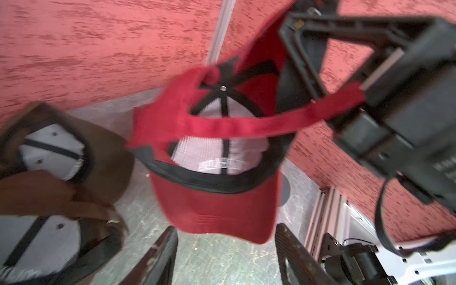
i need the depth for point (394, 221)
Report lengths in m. 0.568 m
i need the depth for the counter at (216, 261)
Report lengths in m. 0.348 m
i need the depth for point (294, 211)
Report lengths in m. 0.512 m
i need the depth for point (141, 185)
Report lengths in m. 0.390 m
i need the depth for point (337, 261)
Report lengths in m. 0.377 m
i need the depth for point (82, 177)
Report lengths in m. 0.334 m
